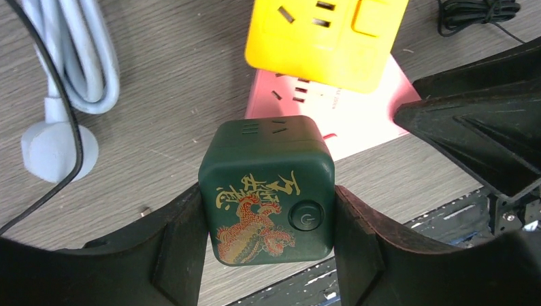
closer to camera: the dark green cube plug at [267, 187] or the pink power strip at [367, 105]?
Between the dark green cube plug at [267, 187] and the pink power strip at [367, 105], the one closer to the camera is the dark green cube plug.

distance camera the spot at pixel [226, 169]
From the lens, the spot at pixel [226, 169] is about 115 mm away.

Between the dark green cube plug at [267, 187] and the pink power strip at [367, 105], how far is it?
The real-world distance between the pink power strip at [367, 105] and the dark green cube plug at [267, 187] is approximately 105 mm.

which one is more distant the spot at pixel [96, 186] or the spot at pixel [341, 23]
Of the spot at pixel [96, 186] and the spot at pixel [341, 23], the camera is farther from the spot at pixel [96, 186].

Distance between the spot at pixel [226, 169] and the spot at pixel [337, 80] please
Straight-line distance, the spot at pixel [226, 169] to the spot at pixel [337, 80]: 59 mm.

Where along the depth axis is the spot at pixel [24, 19], counting from the camera?
In camera coordinates, the spot at pixel [24, 19] has a depth of 130 mm.

Looking at this photo, would you say the spot at pixel [433, 92] is nearer to the camera than the spot at pixel [137, 230]?
No

Depth to the spot at pixel [337, 80], please.
From the lens, the spot at pixel [337, 80] is about 124 mm away.

